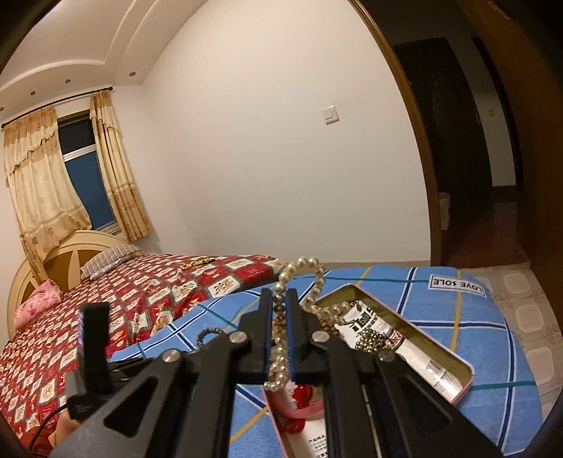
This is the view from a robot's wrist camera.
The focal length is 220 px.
camera-to-spot at (413, 290) distance: 24.3 cm
camera distance difference the spot at (308, 70) vs the spot at (350, 322): 72.0 cm
sensor-to-spot at (349, 116) distance: 99.1 cm
measured depth of the spot at (426, 136): 80.4 cm
